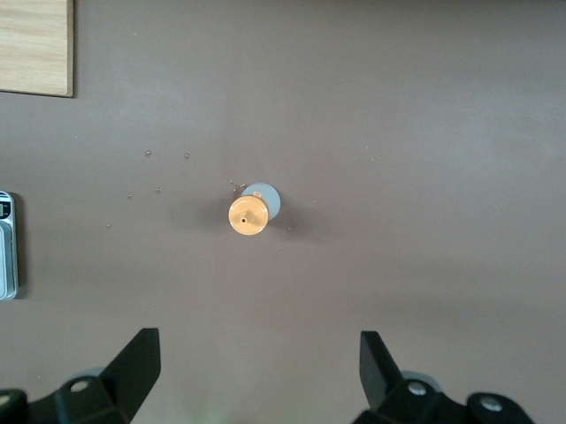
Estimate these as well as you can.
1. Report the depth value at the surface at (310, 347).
65 cm.
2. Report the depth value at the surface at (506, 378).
65 cm.
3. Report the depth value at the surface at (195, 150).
60 cm.
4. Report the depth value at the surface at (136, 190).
61 cm.
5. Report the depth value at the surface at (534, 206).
60 cm.
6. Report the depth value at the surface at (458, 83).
57 cm.
